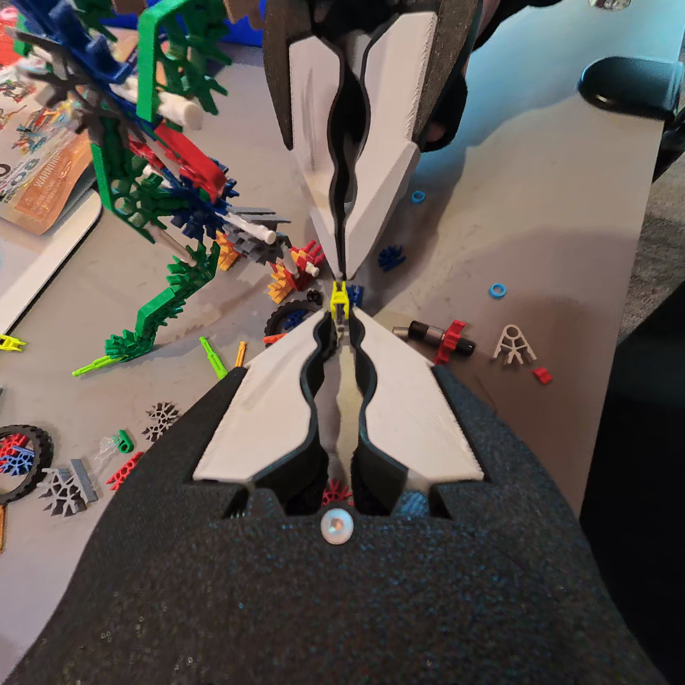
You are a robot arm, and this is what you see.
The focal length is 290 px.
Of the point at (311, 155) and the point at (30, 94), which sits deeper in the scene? the point at (30, 94)
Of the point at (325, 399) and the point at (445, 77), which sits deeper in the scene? the point at (325, 399)
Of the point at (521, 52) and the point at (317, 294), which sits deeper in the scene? the point at (521, 52)
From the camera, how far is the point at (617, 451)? around 13.8 cm
